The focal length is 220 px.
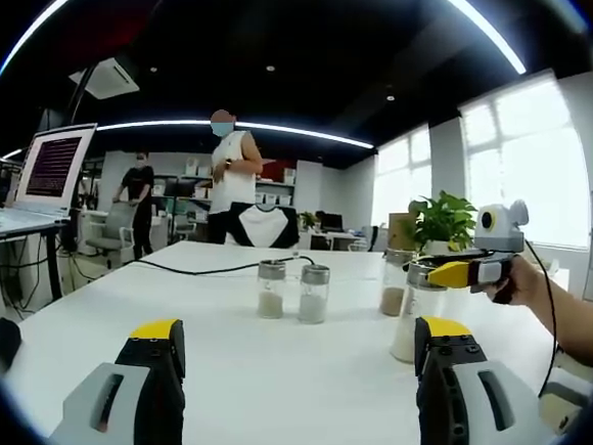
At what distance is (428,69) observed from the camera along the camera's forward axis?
163.0cm

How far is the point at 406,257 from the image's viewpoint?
0.341 metres

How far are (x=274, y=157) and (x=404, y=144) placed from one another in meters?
3.066

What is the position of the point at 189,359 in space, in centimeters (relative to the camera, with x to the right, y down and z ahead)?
(-11.8, 14.8, 17.8)

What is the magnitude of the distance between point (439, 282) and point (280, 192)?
199.66 inches

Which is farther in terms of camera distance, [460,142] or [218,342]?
[460,142]

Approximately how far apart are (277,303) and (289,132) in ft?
14.667

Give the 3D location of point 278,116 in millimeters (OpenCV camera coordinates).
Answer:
(-326, -1892, 3493)

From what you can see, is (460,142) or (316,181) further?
(316,181)

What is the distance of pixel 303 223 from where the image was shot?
11.079 feet

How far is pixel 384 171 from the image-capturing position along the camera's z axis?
3.968 meters

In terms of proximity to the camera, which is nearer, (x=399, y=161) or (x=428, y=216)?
(x=428, y=216)

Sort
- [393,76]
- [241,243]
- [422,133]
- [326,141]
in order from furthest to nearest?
[326,141] → [422,133] → [393,76] → [241,243]

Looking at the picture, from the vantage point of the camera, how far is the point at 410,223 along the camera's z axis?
2.997 feet

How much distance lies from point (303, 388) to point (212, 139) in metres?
5.345

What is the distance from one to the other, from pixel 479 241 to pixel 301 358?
0.286 metres

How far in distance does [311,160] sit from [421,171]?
9.735 ft

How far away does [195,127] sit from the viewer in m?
3.987

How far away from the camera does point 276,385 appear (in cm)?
16.4

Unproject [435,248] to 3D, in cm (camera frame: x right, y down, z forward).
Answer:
(61.6, 11.1, 81.1)

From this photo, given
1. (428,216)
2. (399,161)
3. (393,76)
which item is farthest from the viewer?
(399,161)

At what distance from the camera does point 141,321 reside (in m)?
0.222

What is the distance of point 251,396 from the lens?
0.468 ft
